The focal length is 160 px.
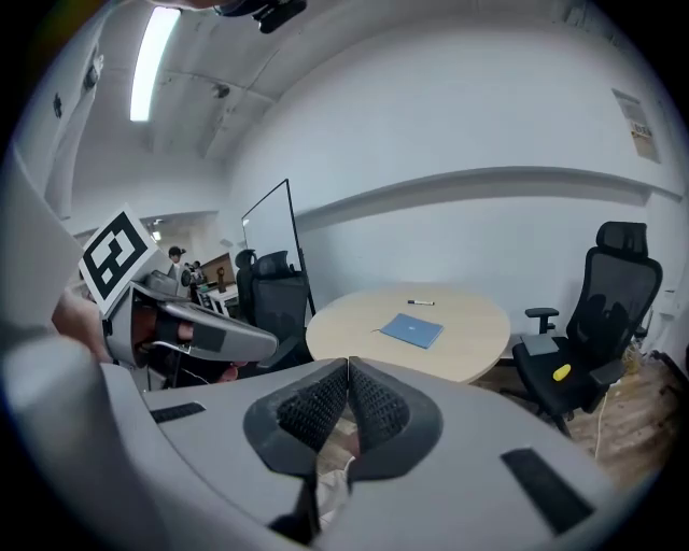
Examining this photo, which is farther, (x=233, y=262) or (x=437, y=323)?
(x=233, y=262)

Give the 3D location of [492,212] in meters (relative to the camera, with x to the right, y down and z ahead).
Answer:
(0.997, -0.430, 0.852)

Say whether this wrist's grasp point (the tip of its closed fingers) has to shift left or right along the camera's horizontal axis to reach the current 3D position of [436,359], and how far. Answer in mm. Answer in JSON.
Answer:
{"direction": "right", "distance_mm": 296}

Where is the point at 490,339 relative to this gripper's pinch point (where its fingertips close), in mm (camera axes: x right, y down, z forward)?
(526, 180, 346)

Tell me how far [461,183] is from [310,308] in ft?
5.080

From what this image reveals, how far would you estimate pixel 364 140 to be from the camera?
42.43 inches

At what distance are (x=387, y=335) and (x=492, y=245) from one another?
39.18 inches

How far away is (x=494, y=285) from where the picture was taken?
94.3cm

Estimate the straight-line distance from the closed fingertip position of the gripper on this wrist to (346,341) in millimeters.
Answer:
593

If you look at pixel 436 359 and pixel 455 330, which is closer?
pixel 436 359

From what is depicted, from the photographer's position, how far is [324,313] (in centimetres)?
97.6

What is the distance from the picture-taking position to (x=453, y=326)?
59.1 cm

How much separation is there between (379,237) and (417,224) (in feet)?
1.087

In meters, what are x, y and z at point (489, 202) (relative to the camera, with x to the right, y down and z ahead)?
(0.974, -0.496, 0.847)

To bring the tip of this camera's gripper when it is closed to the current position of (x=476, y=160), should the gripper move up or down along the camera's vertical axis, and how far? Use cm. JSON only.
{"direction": "up", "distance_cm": 76.9}

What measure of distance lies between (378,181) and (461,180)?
60.5 centimetres

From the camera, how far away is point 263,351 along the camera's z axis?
116 mm

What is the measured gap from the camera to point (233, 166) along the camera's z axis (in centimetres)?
229.0

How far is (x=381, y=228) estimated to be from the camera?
1.330 meters

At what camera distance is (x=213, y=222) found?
9.001 feet

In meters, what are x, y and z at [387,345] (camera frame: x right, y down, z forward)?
(0.152, 0.268, 0.578)

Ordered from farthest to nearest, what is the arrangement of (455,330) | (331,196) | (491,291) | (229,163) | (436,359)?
1. (229,163)
2. (331,196)
3. (491,291)
4. (455,330)
5. (436,359)

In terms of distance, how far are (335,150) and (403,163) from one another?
0.638 metres

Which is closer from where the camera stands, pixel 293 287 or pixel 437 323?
pixel 437 323

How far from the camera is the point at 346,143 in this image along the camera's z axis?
1.163 meters

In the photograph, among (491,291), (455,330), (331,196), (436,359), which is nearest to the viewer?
(436,359)

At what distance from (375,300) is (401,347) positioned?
0.494 m
